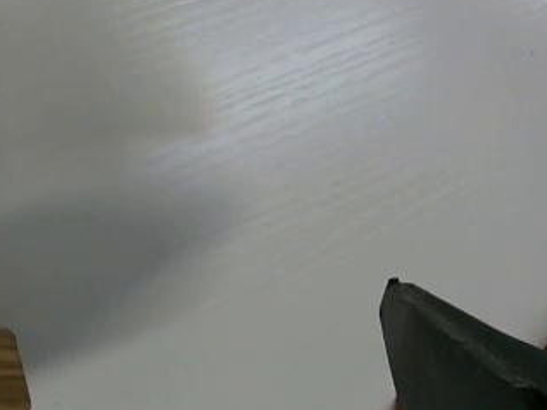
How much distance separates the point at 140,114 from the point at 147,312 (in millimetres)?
62

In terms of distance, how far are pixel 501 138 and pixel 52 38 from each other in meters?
0.15

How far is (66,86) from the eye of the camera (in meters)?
0.15

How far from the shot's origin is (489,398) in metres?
0.10

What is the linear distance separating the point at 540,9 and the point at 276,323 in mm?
126

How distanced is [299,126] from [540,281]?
14.5 cm

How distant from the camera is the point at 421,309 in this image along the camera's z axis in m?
0.12

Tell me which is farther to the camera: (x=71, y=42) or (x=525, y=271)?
(x=525, y=271)

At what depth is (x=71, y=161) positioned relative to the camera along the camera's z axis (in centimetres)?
16.2

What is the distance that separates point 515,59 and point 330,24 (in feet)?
0.23

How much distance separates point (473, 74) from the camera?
21.1 centimetres

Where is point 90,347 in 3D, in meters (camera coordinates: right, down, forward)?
(-0.053, 0.041, 0.192)

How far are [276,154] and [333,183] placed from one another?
0.94 inches

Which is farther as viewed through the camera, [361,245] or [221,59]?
[361,245]

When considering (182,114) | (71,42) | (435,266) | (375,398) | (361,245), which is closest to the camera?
(71,42)

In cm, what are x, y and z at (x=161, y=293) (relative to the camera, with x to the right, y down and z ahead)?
(-3.3, 2.6, 19.5)

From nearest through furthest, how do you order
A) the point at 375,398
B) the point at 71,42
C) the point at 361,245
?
1. the point at 71,42
2. the point at 361,245
3. the point at 375,398

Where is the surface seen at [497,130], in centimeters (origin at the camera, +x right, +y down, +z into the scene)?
(7.2, -2.4, 22.7)

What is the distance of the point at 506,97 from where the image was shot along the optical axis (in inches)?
8.73

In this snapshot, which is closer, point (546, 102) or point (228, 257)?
point (228, 257)

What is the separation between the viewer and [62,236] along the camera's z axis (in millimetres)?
171

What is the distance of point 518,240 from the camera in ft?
0.85

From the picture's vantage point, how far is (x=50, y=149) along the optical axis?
158 millimetres
